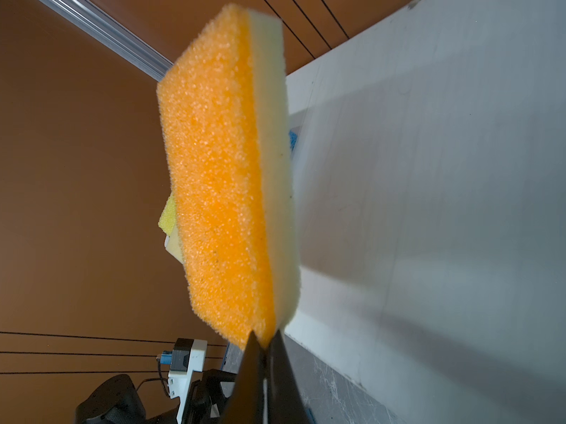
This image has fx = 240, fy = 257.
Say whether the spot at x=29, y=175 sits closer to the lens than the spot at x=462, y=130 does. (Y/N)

N

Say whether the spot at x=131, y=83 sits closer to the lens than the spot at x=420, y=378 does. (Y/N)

N

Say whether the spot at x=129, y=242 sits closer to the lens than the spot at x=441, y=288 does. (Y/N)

N

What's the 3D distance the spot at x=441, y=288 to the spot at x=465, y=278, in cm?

0.8 centimeters

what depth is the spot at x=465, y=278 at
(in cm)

9.0 centimeters

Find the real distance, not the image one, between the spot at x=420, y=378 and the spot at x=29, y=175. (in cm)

67.3 centimeters

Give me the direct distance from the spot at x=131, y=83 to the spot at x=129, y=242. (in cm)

36.4 centimeters

